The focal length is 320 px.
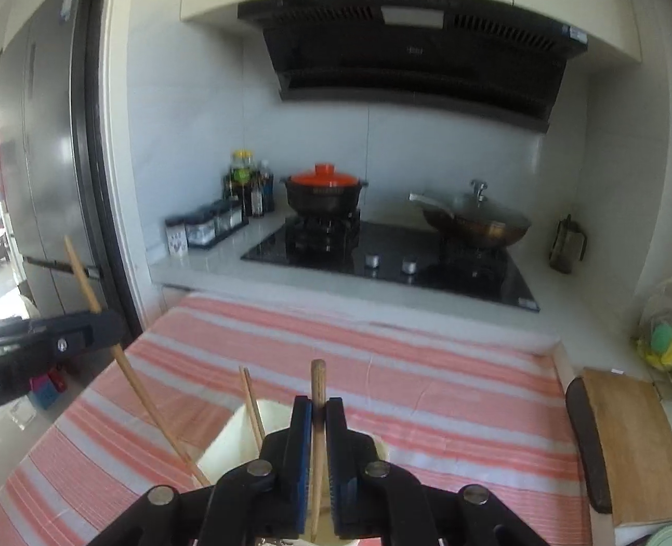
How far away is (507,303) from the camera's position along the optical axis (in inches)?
26.13

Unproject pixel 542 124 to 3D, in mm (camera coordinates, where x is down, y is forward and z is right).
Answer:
(-496, 776, 651)

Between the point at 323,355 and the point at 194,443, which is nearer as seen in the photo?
the point at 194,443

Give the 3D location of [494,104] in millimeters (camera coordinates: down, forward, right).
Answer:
(-543, 811, 494)

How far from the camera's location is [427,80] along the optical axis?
811 millimetres

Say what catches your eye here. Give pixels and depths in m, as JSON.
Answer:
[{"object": "cream holder", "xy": [228, 444], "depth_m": 0.270}]

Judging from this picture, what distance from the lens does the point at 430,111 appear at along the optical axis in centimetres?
95.5

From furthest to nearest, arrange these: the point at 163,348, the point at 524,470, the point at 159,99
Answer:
the point at 159,99 > the point at 163,348 > the point at 524,470

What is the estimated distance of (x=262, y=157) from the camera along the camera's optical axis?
1.164 meters

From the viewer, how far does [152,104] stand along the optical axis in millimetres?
663

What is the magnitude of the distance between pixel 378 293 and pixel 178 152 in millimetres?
697

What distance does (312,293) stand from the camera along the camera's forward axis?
0.667 meters

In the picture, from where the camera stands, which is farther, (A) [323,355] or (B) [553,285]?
(B) [553,285]

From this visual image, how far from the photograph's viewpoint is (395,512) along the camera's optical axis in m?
0.055

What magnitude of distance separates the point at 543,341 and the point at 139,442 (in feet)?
2.521

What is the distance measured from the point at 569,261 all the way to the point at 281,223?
0.996 meters

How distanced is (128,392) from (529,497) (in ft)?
2.159

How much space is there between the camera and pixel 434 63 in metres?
0.756
